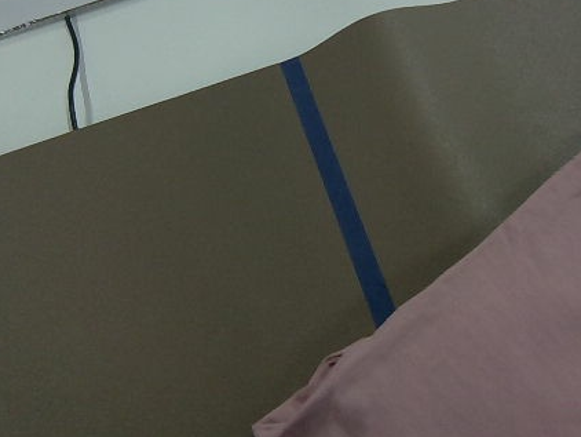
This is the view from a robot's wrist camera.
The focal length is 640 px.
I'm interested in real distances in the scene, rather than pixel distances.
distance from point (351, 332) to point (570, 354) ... 3.4 inches
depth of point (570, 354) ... 9.6 inches
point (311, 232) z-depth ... 11.2 inches
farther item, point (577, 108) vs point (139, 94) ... point (139, 94)
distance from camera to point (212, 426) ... 10.2 inches
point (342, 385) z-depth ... 10.0 inches
